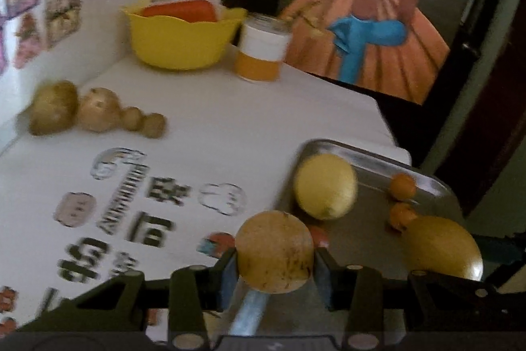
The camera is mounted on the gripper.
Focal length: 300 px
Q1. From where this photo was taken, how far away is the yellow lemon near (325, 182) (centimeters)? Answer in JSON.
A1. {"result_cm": 24.6}

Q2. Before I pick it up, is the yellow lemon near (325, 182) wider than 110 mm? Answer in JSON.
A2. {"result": false}

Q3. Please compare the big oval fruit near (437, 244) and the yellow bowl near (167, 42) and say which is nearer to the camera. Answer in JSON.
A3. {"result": "big oval fruit"}

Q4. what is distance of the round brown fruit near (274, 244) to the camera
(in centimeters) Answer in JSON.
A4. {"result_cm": 14.1}

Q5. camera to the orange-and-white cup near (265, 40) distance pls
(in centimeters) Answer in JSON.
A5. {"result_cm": 42.2}

